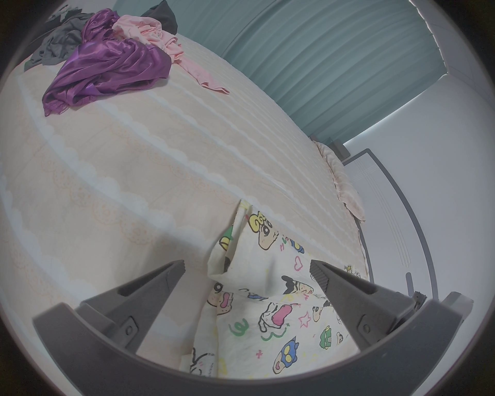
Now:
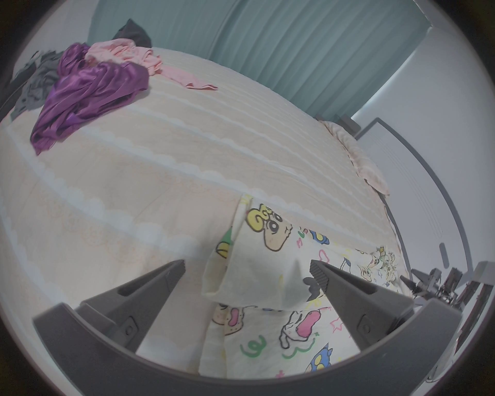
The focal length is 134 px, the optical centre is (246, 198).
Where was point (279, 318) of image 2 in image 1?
[259, 306]
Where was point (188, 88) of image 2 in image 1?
[203, 87]
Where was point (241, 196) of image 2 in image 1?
[240, 201]
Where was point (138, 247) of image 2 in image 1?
[150, 232]
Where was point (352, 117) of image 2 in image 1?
[344, 144]
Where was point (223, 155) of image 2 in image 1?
[228, 161]
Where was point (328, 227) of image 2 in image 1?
[304, 239]
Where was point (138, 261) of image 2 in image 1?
[148, 244]
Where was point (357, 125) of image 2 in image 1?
[347, 152]
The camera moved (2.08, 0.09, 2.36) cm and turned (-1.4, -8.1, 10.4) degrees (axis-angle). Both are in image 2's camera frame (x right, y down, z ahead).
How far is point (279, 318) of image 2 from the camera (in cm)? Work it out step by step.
In image 1: (259, 306)
Lens distortion: too large to triangulate
Estimated depth ≈ 8.9 cm
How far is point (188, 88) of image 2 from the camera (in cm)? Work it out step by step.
In image 1: (203, 87)
Lens distortion: too large to triangulate
Estimated depth ≈ 24.4 cm
